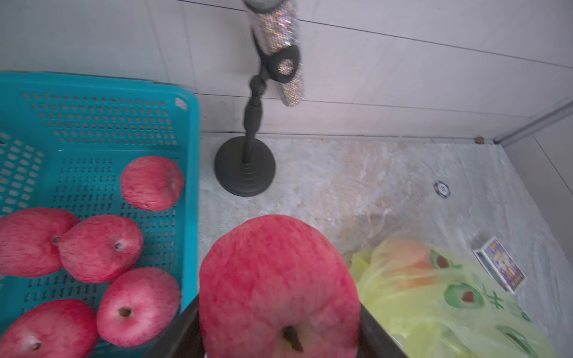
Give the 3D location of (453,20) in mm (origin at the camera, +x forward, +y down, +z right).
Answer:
(280, -218, 245)

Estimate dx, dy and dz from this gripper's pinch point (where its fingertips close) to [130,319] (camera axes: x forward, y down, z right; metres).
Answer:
(0.107, 0.076, -0.151)

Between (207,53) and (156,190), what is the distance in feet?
0.61

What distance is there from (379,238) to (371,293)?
0.421 ft

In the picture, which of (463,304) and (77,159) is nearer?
(463,304)

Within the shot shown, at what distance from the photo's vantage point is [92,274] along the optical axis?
21.6 cm

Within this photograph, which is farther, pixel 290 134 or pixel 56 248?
pixel 290 134

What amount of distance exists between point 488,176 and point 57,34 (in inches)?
33.39

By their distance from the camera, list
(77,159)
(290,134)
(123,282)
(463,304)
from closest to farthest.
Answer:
1. (123,282)
2. (463,304)
3. (77,159)
4. (290,134)

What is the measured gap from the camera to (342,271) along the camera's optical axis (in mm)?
81

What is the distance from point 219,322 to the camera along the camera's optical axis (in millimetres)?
69

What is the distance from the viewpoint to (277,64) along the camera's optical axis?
0.639 feet

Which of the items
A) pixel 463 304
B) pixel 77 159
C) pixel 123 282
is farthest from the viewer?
pixel 77 159

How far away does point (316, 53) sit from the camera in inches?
11.66

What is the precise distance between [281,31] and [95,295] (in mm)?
356

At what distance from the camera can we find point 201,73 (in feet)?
0.98

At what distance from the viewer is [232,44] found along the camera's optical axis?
0.27 meters

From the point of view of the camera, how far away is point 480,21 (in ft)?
0.94

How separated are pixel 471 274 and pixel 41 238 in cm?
54.2

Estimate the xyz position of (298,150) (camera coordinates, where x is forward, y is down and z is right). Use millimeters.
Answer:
(409, -68, 41)

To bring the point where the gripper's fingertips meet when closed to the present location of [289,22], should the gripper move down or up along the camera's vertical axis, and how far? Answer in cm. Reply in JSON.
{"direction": "up", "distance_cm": 17.1}

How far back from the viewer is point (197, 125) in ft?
0.87

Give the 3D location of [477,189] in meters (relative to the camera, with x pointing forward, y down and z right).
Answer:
(0.479, 0.007, 0.477)

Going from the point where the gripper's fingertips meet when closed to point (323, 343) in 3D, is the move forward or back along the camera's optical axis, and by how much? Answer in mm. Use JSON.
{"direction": "back", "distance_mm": 24}

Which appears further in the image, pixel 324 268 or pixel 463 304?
pixel 463 304

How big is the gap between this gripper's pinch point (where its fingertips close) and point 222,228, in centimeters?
24.3

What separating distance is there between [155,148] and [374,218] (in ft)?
1.37
